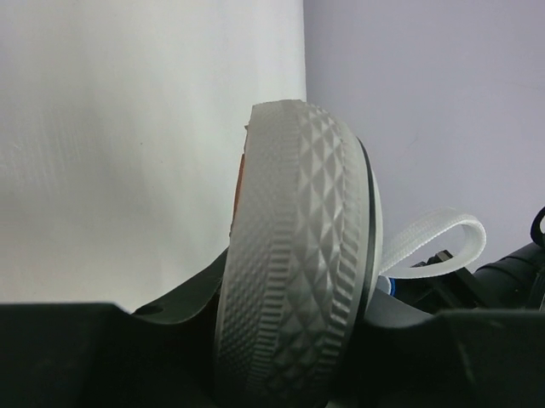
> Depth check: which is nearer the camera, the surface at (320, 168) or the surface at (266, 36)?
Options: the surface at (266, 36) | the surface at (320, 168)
the surface at (320, 168)
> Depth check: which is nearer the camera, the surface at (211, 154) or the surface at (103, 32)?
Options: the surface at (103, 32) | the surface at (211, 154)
the surface at (103, 32)
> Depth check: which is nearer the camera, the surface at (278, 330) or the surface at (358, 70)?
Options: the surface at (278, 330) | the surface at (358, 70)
the surface at (278, 330)
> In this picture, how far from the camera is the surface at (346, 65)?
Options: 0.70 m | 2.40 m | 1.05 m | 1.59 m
0.70 m
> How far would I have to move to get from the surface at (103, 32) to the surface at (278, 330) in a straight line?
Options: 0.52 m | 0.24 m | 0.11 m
0.24 m
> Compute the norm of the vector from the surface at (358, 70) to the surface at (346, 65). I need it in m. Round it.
0.03 m
